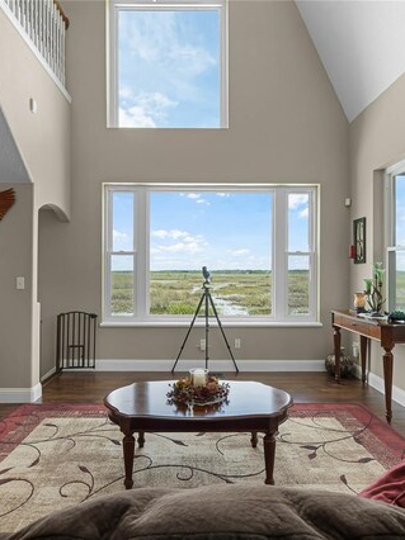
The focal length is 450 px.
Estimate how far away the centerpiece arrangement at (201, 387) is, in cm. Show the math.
Opposite edges: (167, 392), (229, 392)
Real size ≈ 37.6 cm
Size in pixels = 229 − 167 = 62 px
Distance from the camera = focal length × real size ÷ size in pixels = 450 × 37.6 ÷ 62 = 272.9 cm
